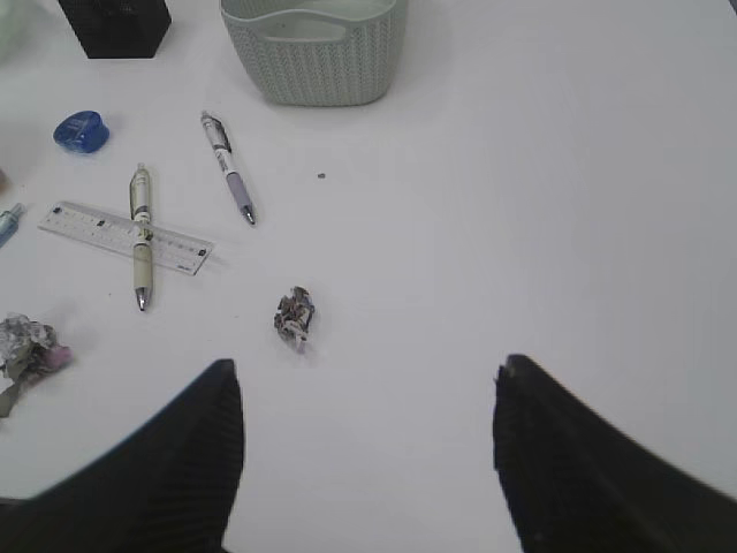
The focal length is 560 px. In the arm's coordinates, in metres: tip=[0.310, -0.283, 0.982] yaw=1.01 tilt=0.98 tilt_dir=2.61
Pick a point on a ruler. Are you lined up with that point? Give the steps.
Ruler: pixel (113, 233)
Spot straight below the gripper: (382, 515)
Error right in the picture ≈ -0.199 m
Error up in the picture ≈ 0.206 m
Picture right, in the arm's axes = (cos(yaw), sin(yaw)) = (cos(1.01), sin(1.01)) = (0.532, 0.847)
Picture up, in the arm's axes = (-sin(yaw), cos(yaw)) = (-0.847, 0.532)
Move = error right · picture right + error up · picture up = -0.199 · (0.532, 0.847) + 0.206 · (-0.847, 0.532) = (-0.280, -0.059) m
Goal = tip + move = (0.310, -0.283) + (-0.280, -0.059) = (0.030, -0.342) m
Length of the move = √((-0.280)² + (-0.059)²) = 0.286 m
Lined up (within 0.02 m)? 0.286 ≥ 0.02, so no
